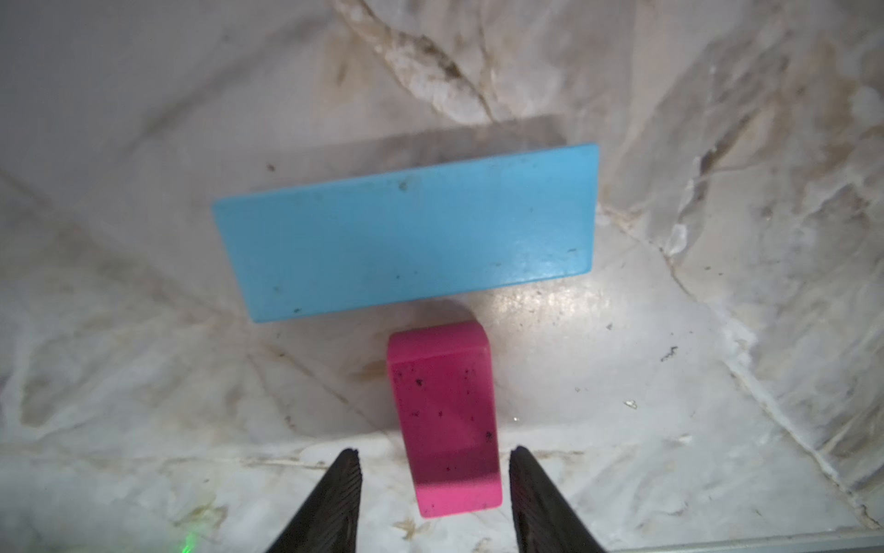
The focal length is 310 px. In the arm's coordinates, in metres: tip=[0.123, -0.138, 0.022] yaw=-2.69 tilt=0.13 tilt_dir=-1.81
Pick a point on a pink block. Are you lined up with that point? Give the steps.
Pink block: pixel (443, 397)
Going straight down, the gripper lands at: (436, 462)
Offset right in the image: about 0.002 m
Offset up in the image: about 0.022 m
Image right, in the arm's axes = (cos(yaw), sin(yaw)) = (cos(-2.69), sin(-2.69)) = (-0.900, -0.436)
Image up, in the arm's axes = (-sin(yaw), cos(yaw)) = (0.436, -0.900)
Move = offset right * image right + offset up * image up = 0.002 * (-0.900, -0.436) + 0.022 * (0.436, -0.900) = (0.008, -0.021) m
New position = tip + move = (0.123, -0.138) + (0.008, -0.021) = (0.131, -0.159) m
Length of the move = sqrt(0.008^2 + (-0.021)^2) = 0.022 m
Lined up (within 0.02 m)? 0.022 >= 0.02, so no
